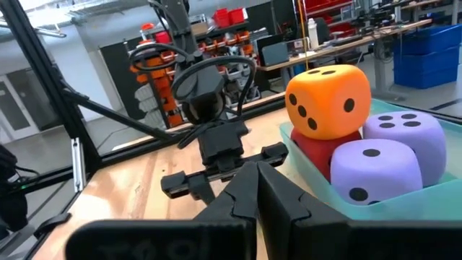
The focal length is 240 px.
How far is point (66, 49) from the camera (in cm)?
446.7
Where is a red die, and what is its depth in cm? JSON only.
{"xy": [318, 149], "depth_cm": 30.1}
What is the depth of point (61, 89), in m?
0.59
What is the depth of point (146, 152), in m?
0.69
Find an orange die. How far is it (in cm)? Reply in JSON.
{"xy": [328, 91], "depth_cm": 26.9}
